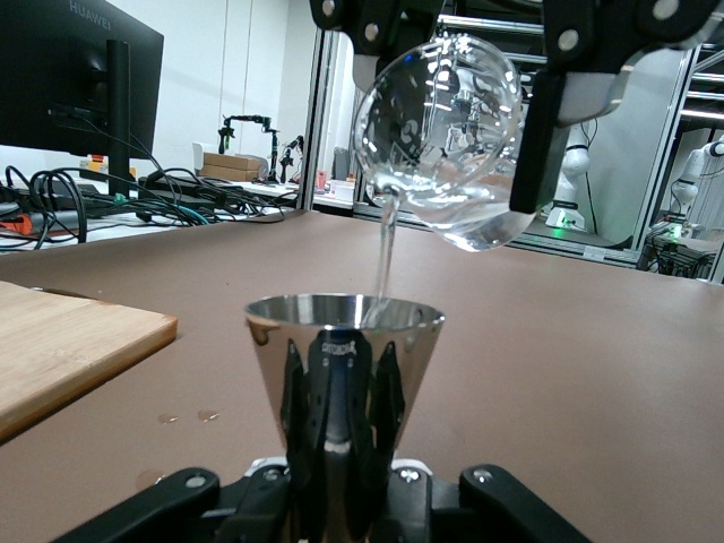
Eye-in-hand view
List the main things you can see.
There is a shiny metal cup, a clear glass vessel, black gripper parts, a wooden board, a brown tabletop, a monitor, tangled cables, a cardboard box and white robot arms.
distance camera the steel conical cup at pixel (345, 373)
around 8.4 cm
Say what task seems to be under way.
Pouring clear liquid into a metal cup
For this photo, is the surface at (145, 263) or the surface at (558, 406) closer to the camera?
the surface at (558, 406)
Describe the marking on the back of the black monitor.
The back of the monitor has the word HUAWEI on it in small letters.
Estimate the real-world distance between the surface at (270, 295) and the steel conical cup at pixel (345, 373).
around 43.6 cm
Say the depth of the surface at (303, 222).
around 113.5 cm
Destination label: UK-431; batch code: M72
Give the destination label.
The destination label is UK-431.
